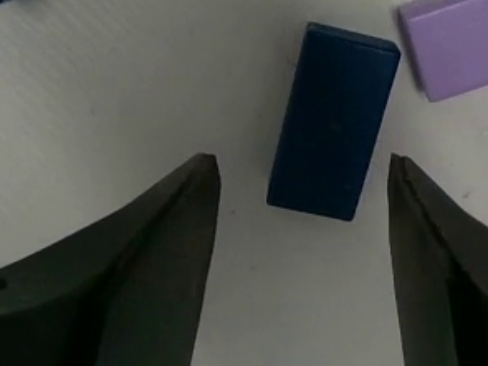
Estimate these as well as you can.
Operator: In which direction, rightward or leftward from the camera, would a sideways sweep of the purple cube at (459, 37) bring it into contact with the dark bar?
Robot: Leftward
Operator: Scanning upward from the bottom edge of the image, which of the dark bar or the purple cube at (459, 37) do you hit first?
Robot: The dark bar
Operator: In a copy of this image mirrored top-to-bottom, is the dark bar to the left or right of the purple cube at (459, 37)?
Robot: Left
